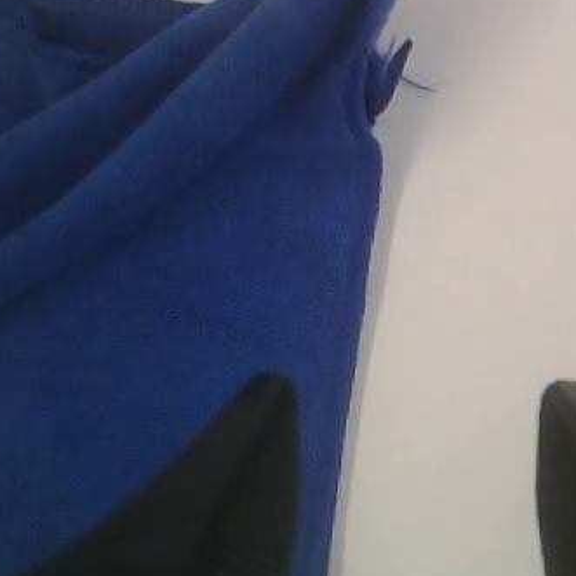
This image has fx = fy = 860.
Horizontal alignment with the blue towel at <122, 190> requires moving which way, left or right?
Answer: Left, I think.
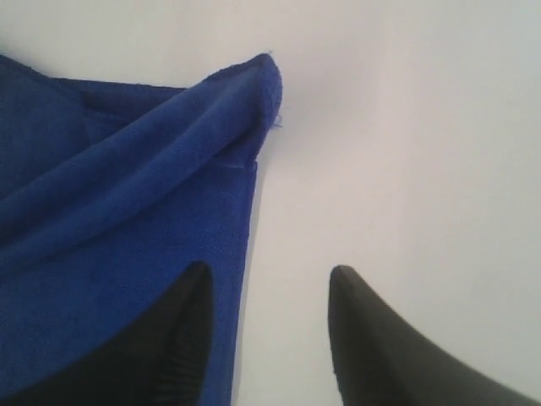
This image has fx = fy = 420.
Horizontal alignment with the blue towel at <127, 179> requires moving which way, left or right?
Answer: Left, I think.
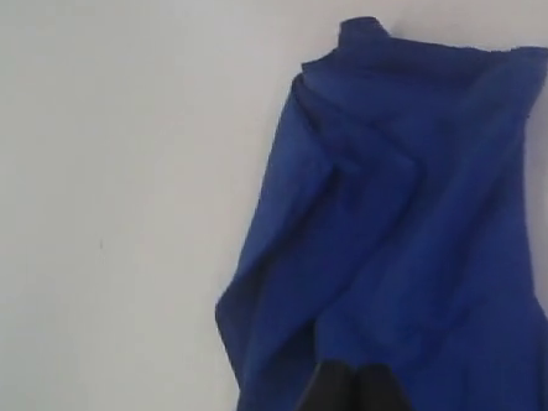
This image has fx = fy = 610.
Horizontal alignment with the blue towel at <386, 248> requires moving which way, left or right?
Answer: Right, I think.
